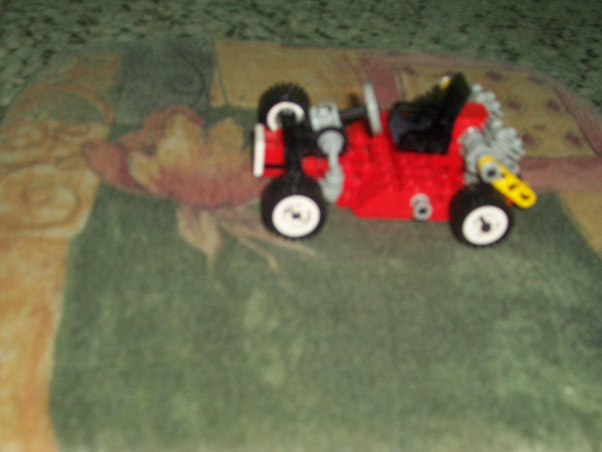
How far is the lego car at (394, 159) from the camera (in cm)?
29.9
